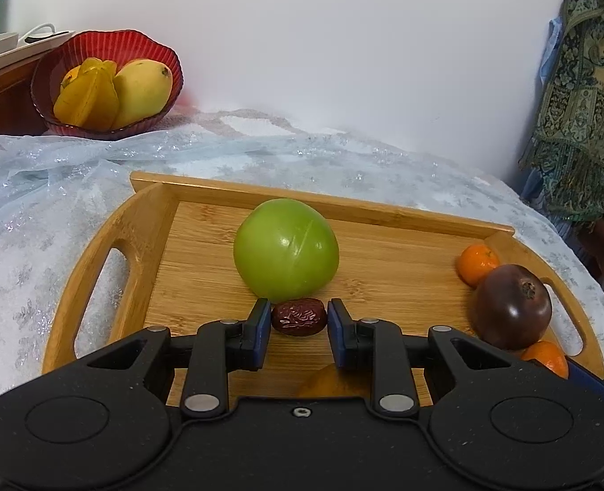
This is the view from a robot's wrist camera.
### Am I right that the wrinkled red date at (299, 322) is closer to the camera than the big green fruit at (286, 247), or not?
Yes

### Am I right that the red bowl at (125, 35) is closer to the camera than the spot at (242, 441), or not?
No

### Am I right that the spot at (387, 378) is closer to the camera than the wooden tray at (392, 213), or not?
Yes

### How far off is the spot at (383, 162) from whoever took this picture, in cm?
Estimated at 44.6 cm.

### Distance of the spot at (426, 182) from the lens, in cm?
The camera is 43.4 cm from the spot at (426, 182).

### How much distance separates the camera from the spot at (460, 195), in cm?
About 43.1 cm.

